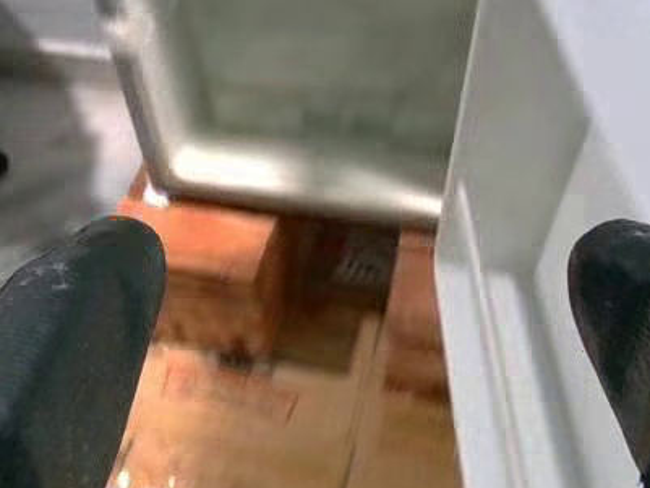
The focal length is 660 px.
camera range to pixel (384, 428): 33 inches
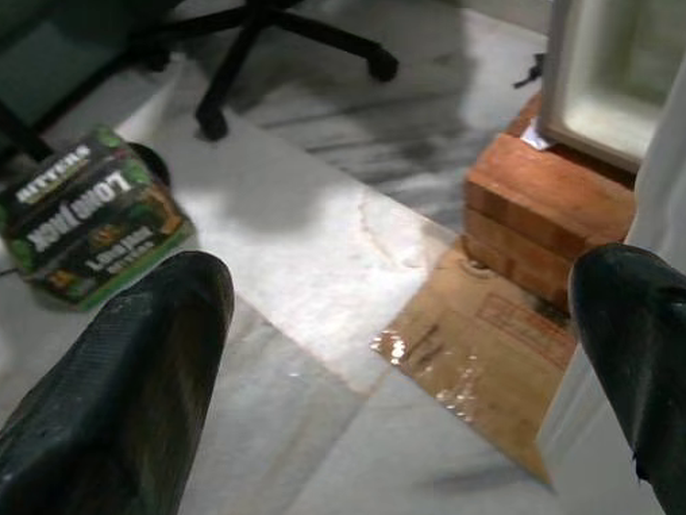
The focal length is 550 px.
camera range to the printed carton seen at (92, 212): 34 inches
